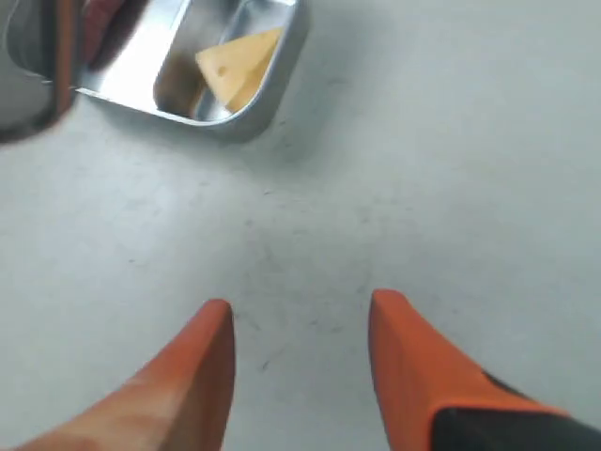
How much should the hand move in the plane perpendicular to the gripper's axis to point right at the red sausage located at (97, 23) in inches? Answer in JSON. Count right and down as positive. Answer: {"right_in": -6.4, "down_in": -3.2}
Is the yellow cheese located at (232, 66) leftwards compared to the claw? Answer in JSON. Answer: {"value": true}
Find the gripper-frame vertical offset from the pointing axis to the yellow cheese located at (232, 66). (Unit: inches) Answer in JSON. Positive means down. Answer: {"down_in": -2.0}
